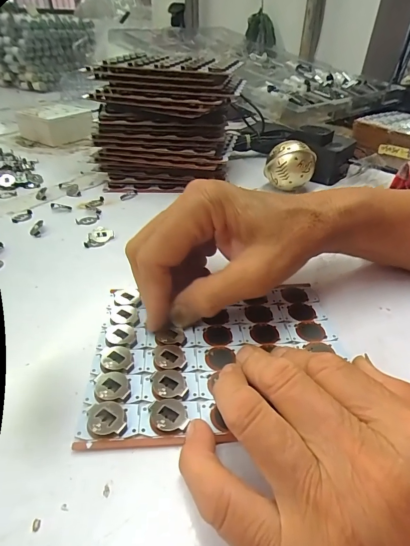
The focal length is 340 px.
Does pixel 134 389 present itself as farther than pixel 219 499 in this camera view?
Yes

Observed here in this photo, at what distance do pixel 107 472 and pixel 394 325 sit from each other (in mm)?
196

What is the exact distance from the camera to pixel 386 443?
112 millimetres

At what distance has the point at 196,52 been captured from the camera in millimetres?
785

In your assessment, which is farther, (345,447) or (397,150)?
(397,150)

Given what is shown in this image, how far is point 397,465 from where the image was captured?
0.348 feet

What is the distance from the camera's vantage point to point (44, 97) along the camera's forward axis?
2.571 feet

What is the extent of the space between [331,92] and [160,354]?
2.016ft

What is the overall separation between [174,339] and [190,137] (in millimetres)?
256

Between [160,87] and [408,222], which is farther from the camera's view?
[160,87]

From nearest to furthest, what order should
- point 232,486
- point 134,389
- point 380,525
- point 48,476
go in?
point 380,525
point 232,486
point 48,476
point 134,389

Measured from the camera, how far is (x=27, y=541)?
0.13m

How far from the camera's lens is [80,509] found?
0.14 metres

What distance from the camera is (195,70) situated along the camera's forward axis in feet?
1.13

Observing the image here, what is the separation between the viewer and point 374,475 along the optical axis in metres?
0.11

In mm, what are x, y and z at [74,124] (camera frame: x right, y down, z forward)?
(-207, -235, 533)

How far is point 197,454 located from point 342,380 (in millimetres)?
67

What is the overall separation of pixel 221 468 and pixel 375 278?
0.670ft

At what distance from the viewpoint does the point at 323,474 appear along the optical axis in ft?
0.37

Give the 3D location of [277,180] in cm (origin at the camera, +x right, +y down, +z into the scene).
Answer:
(8.4, -10.8, 39.0)

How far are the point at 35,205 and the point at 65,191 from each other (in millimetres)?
39

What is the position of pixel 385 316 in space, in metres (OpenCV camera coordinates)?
(0.127, 0.030, 0.236)

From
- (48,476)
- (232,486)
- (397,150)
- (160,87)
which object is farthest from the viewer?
(397,150)
